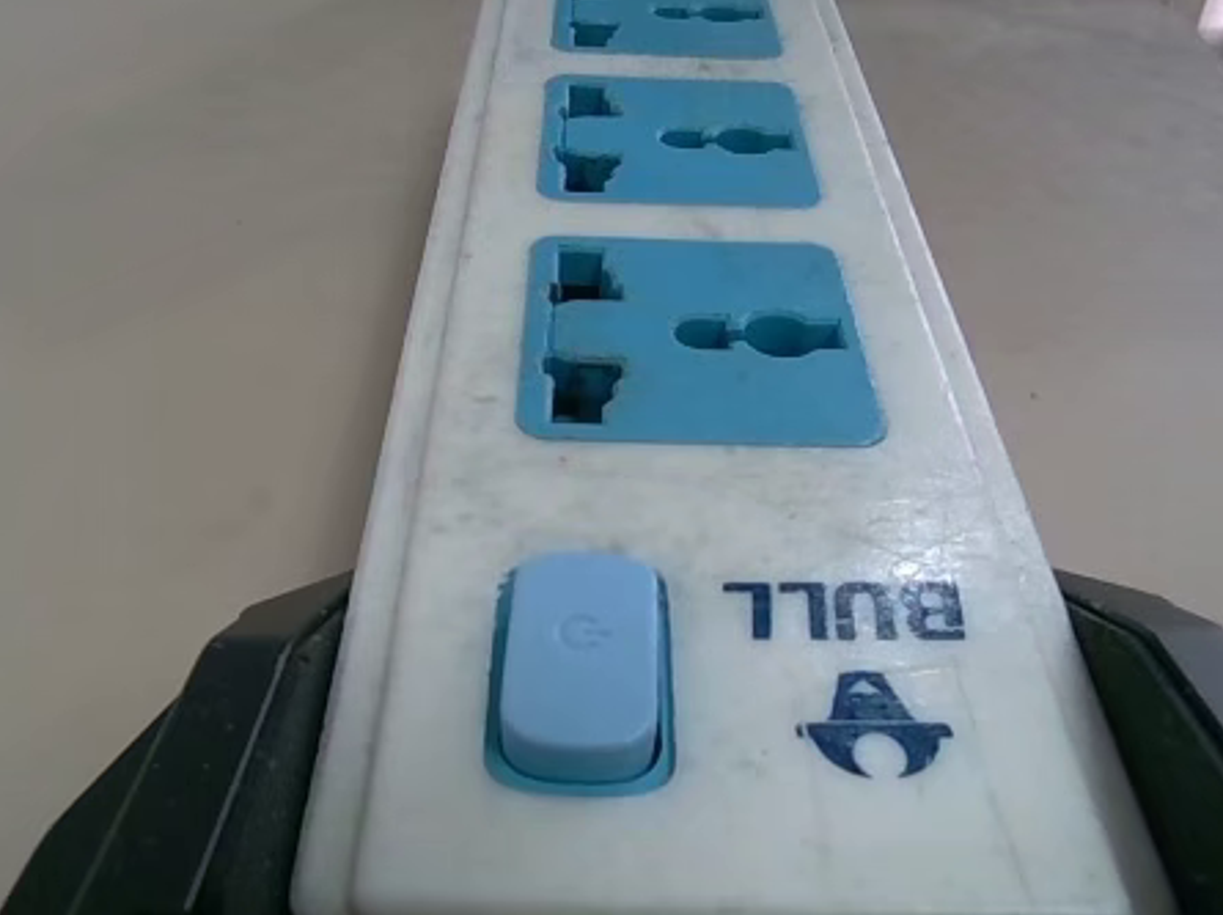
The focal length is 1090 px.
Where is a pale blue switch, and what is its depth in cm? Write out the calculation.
Position in the image: (584, 660)
Edge pixels: (501, 667), (660, 667)
Size in the image = 660 - 501 = 159 px
True size: about 1.1 cm
Distance = focal length * true size / size in the image = 1090 * 1.1 / 159 = 7.5 cm
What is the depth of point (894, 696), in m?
0.077
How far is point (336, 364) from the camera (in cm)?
14.6
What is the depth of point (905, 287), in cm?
11.6
